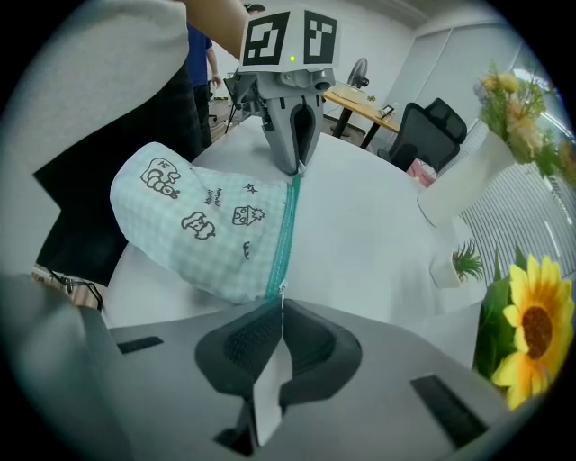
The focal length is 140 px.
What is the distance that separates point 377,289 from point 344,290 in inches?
1.89

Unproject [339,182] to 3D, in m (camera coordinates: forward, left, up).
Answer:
(0.214, -0.092, 0.085)

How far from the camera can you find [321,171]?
21.8cm

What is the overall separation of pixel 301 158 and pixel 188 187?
0.489 ft

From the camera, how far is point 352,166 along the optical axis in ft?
0.814

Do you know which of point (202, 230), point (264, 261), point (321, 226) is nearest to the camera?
point (202, 230)

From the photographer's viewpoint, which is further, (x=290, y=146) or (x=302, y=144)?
(x=302, y=144)

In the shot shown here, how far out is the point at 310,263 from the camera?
139 millimetres

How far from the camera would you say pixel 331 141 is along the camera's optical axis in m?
0.283

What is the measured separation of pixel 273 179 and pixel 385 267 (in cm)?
19.7

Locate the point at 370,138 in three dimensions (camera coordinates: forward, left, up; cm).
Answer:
(111.7, -88.7, 98.5)

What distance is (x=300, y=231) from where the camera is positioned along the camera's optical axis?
155 mm

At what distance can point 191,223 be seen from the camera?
84 millimetres

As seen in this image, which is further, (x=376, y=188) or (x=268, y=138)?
(x=376, y=188)

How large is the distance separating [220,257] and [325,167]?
0.740 feet

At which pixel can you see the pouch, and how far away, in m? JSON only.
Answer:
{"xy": [198, 221], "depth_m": 0.087}

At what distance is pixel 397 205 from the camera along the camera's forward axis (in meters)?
0.222

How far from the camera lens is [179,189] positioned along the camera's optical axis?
91mm
